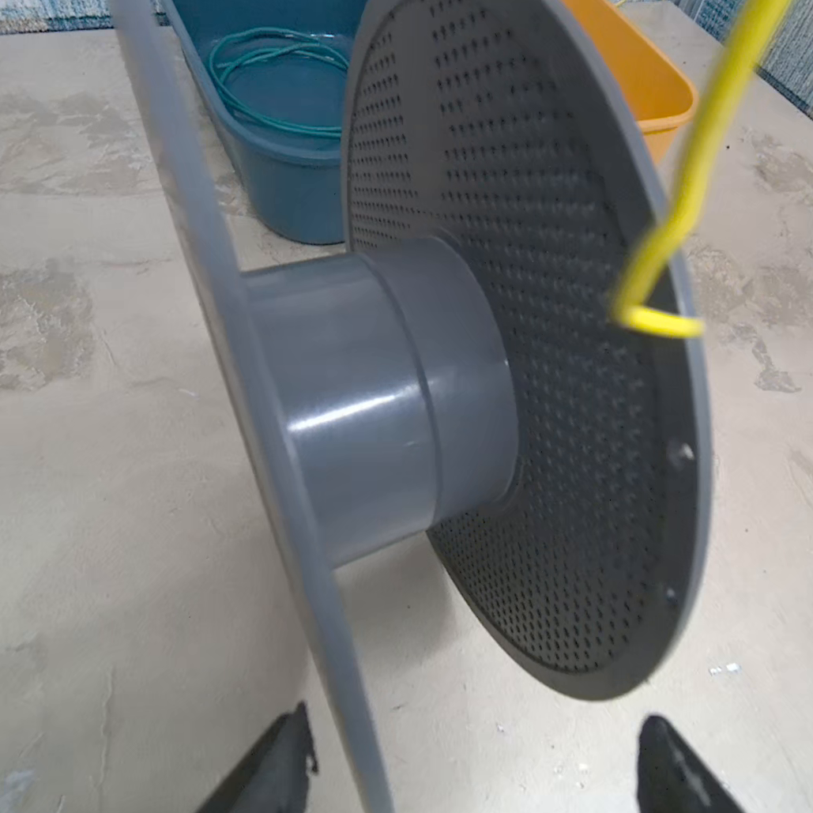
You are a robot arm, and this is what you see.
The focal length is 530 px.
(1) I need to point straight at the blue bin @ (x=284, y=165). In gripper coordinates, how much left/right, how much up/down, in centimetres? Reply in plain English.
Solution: The sideways and vertical offset from the gripper's axis to the blue bin @ (x=284, y=165) is 9.4 cm left and 8.5 cm up.
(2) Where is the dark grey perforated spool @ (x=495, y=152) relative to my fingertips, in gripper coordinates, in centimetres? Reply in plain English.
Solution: Move the gripper 0.6 cm right, 8.9 cm up and 6.4 cm forward.
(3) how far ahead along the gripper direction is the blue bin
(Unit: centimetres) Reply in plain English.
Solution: 24.7 cm.
